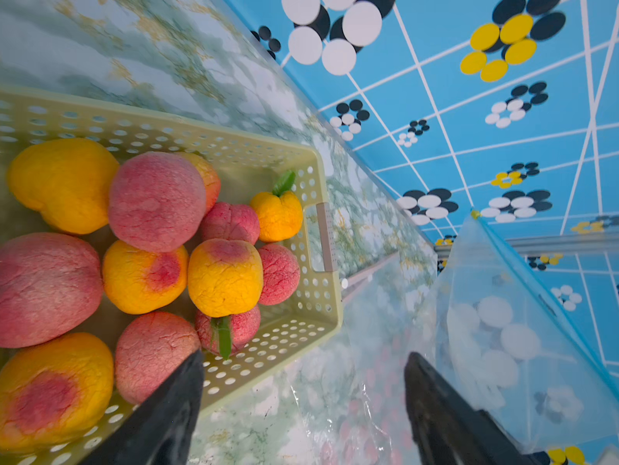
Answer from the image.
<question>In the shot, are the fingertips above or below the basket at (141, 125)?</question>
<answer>The fingertips appear below the basket at (141, 125) in the shot.</answer>
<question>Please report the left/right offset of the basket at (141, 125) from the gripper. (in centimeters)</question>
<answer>Probably 12.3 centimeters to the left.</answer>
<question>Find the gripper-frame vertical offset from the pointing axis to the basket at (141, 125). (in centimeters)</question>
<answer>Shift 5.8 centimeters up.</answer>
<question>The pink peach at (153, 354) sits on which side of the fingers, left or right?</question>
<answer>It's left for the pink peach at (153, 354).</answer>
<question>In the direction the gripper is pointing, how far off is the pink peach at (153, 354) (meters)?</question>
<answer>Looks like 0.076 meters.</answer>
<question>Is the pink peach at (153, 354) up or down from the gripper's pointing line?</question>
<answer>Shift down.</answer>
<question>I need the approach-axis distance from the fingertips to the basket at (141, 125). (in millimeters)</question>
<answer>Still 149 millimeters.</answer>
